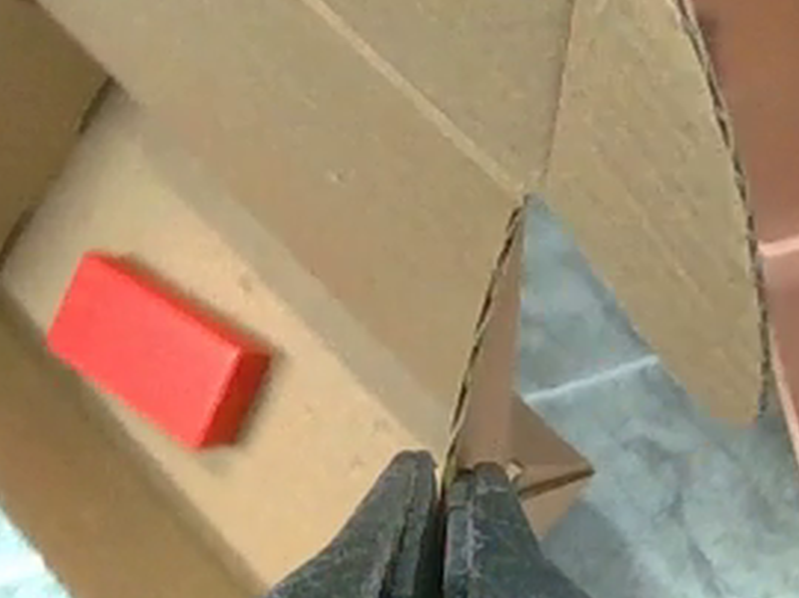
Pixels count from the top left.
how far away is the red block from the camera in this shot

29.9 cm.

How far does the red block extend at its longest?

5.8 cm.

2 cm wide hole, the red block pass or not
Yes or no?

No.

